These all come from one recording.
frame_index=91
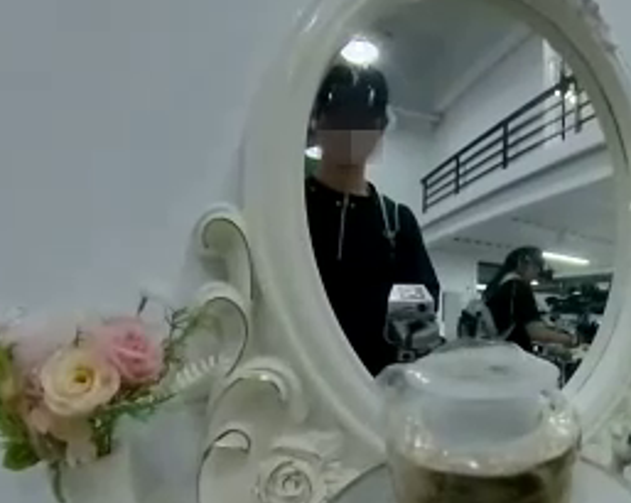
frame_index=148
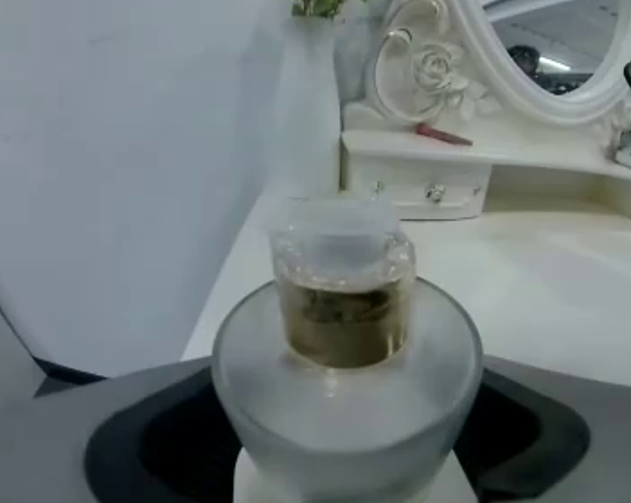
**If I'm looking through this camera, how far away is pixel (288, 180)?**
roughly 386 mm

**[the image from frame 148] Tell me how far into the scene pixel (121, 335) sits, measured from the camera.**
roughly 639 mm

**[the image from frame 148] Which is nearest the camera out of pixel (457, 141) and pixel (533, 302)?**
pixel (533, 302)

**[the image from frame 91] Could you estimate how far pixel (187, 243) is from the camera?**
roughly 362 mm

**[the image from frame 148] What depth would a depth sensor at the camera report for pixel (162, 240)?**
roughly 515 mm

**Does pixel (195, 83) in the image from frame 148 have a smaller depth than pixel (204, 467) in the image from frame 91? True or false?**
false

